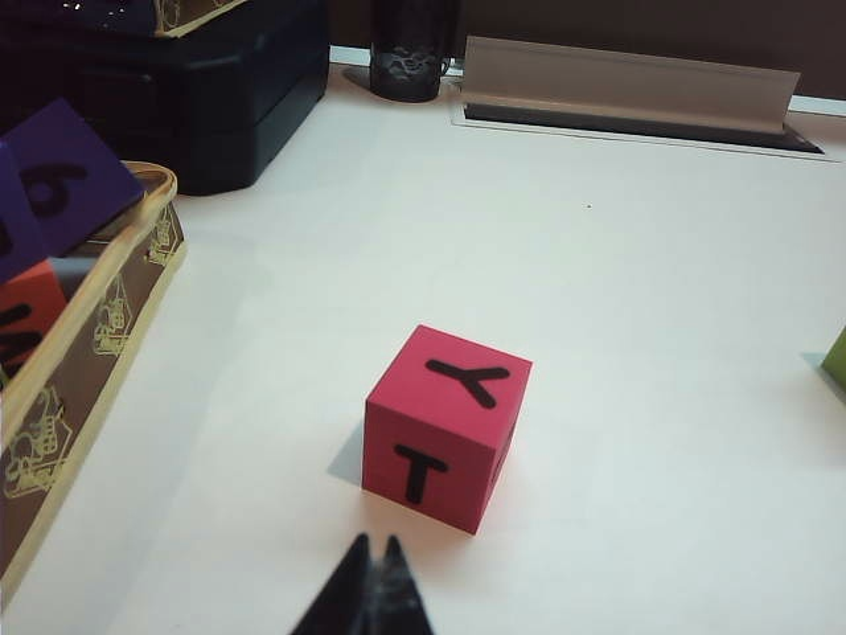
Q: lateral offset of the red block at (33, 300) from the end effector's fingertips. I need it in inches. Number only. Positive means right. -6.2
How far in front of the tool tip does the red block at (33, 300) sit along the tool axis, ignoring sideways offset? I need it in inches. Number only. 6.0
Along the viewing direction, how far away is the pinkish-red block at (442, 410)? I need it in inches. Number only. 8.3
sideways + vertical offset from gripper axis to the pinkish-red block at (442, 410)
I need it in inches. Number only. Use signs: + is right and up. +0.4, -2.0
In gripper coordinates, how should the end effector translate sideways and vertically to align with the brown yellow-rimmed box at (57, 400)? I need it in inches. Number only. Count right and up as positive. -5.2, -2.2
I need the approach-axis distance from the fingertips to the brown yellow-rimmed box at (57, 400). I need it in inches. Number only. 4.6
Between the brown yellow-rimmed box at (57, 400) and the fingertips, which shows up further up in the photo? the brown yellow-rimmed box at (57, 400)
